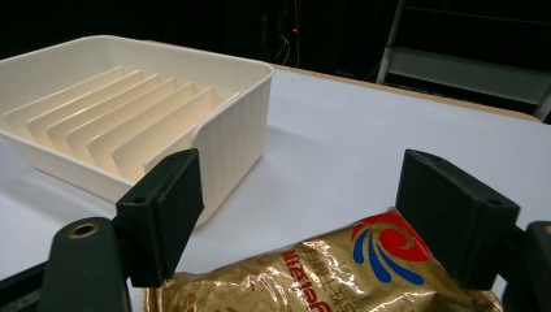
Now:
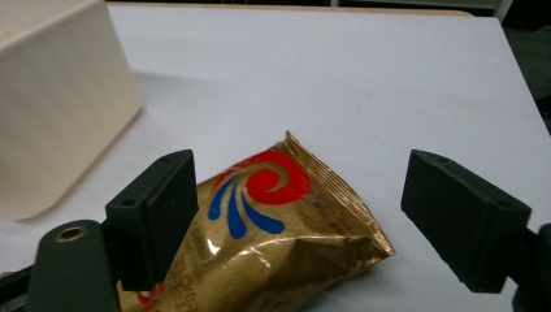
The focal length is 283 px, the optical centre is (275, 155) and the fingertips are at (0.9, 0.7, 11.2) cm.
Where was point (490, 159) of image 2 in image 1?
out of view
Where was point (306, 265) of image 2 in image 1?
out of view
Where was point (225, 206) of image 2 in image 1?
[366, 253]
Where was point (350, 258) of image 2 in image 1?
out of view
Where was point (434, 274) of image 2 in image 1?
out of view
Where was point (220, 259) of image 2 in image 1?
[374, 296]
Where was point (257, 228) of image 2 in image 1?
[401, 277]
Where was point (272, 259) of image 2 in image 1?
[418, 305]
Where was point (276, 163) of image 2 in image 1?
[398, 225]
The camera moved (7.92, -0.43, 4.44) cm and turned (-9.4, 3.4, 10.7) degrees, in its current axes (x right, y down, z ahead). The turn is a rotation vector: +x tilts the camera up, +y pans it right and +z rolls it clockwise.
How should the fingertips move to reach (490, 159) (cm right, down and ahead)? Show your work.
Match in image 1: out of view, so can't triangulate
Depth ≈ 18.3 cm
Right of the camera ≈ 14.1 cm
Down from the camera ≈ 0.2 cm
Offset = (right, down, depth) - fingertips = (14.1, 0.2, 18.3) - (0.9, 0.7, 11.2) = (13.2, -0.5, 7.1) cm
Would the fingertips close on that exact spot? no
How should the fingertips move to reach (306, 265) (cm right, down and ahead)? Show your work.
Match in image 1: out of view, so can't triangulate
Depth ≈ 12.1 cm
Right of the camera = (x - centre x) * depth / focal length = (306 - 275) * 12.1 / 283 = 1.3 cm
Down from the camera = (y - centre y) * depth / focal length = (265 - 155) * 12.1 / 283 = 4.7 cm
Offset = (right, down, depth) - fingertips = (1.3, 4.7, 12.1) - (0.9, 0.7, 11.2) = (0.4, 4.0, 0.9) cm
Would the fingertips close on that exact spot? no
